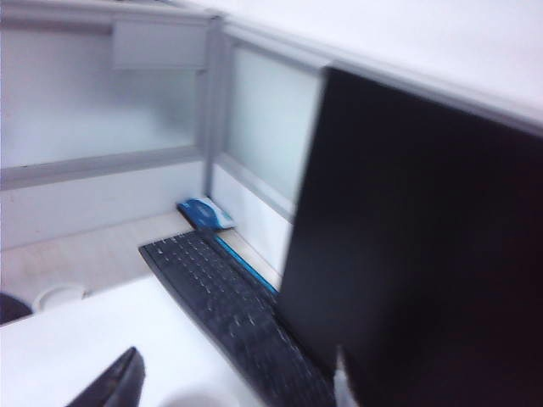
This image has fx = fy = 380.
(1) Compared with the spot at pixel <401, 147>, is the black keyboard at <230, 309> closer to the camera? Return a boolean.
Solution: false
(2) the depth at the spot at pixel <512, 76>?
Solution: 41.4 centimetres
(3) Which one is more distant from the lens: the spot at pixel <239, 326> or the spot at pixel <321, 172>?
Solution: the spot at pixel <239, 326>
(4) is the spot at pixel <498, 53> closer than 80 centimetres to the camera
Return a boolean.
Solution: true
(5) Out of the spot at pixel <258, 58> and the spot at pixel <477, 365>, which is closer in?
Solution: the spot at pixel <477, 365>
(6) dist the spot at pixel <401, 147> to the black keyboard at <230, 309>?
Solution: 40.3 centimetres
